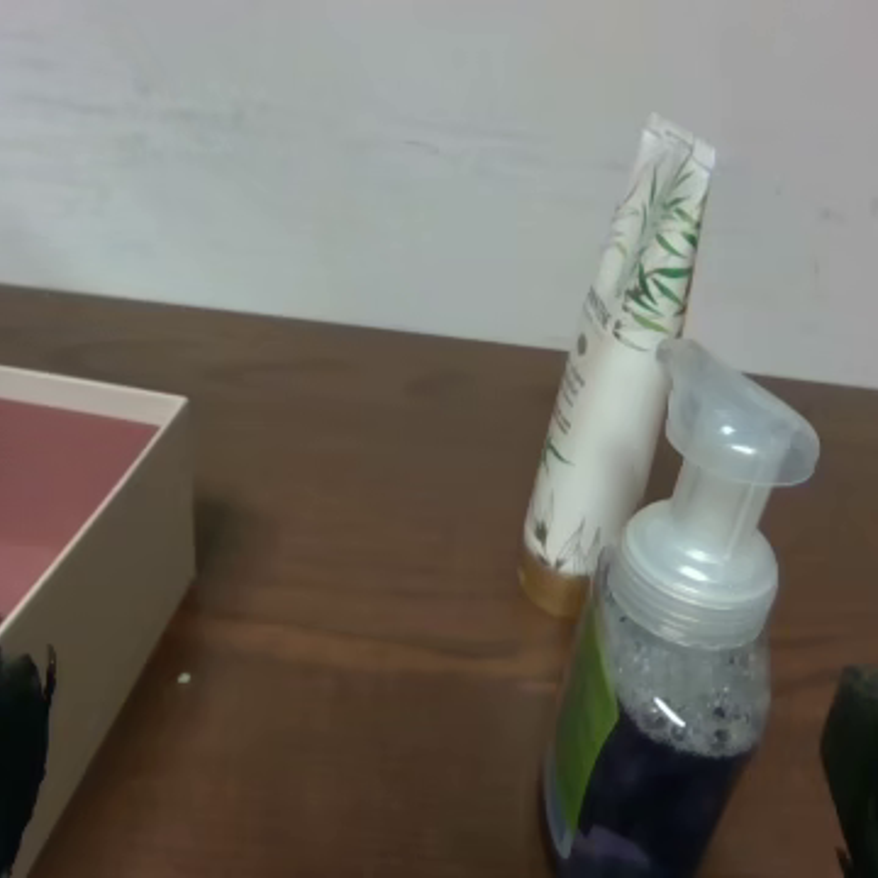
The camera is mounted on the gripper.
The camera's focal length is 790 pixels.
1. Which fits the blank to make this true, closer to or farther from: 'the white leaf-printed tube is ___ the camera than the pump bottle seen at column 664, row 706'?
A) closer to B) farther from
B
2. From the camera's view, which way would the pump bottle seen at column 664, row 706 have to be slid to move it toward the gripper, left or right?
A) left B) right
A
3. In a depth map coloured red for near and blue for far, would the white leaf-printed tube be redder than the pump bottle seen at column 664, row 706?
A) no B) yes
A
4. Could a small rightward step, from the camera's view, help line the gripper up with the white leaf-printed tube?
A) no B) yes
B
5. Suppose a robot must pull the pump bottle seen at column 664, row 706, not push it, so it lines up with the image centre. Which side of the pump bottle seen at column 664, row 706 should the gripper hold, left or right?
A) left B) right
A
